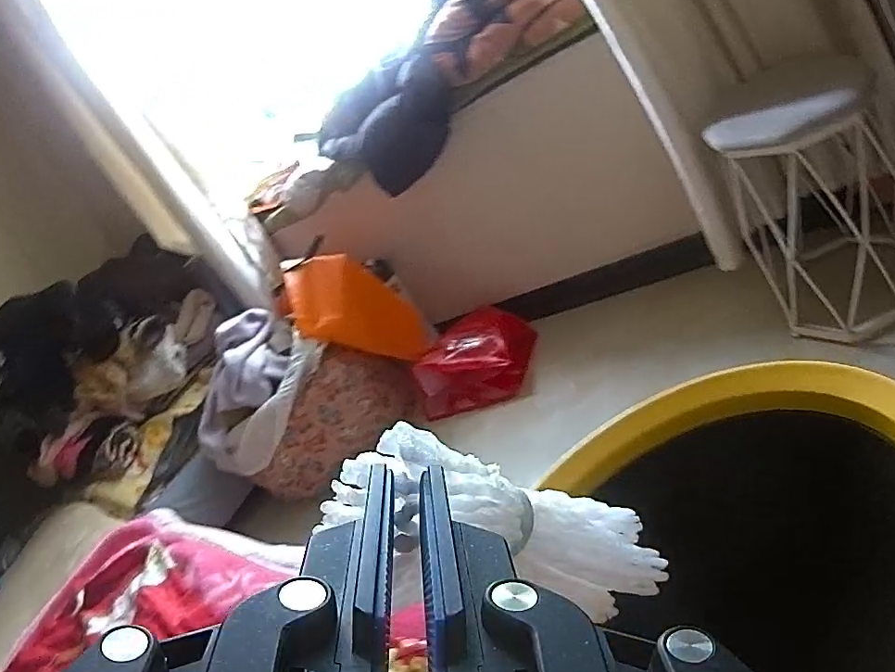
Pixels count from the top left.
[request] 29 centimeters: is the orange bag at <334, 297> wider than that? Answer yes or no.
[reply] no
[request] Say which is more distant from the camera: the orange bag at <334, 297> or the white stool at <798, 118>.
[reply] the orange bag
[request] So how long's the orange bag at <334, 297>?
[reply] 41.0 centimeters
